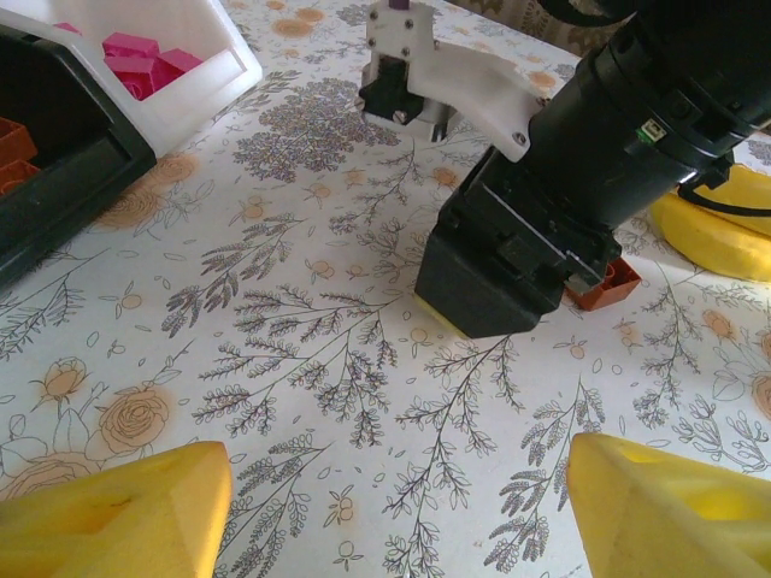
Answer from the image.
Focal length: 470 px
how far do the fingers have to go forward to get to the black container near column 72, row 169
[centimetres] 16.6 cm
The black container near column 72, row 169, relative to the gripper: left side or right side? left
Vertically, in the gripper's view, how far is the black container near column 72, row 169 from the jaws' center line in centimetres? up: 2.5 cm
